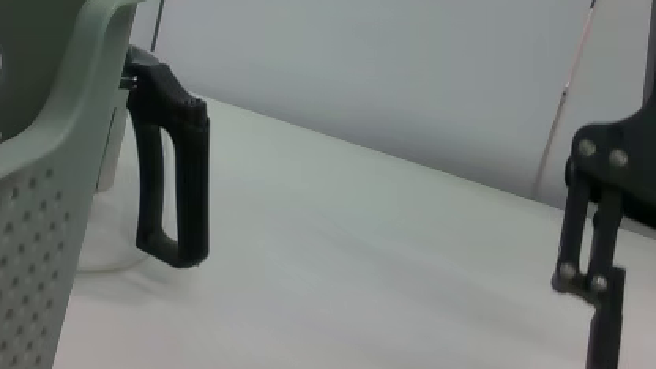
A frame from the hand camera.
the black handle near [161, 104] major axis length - 11.1 centimeters
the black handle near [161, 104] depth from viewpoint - 50.1 centimeters
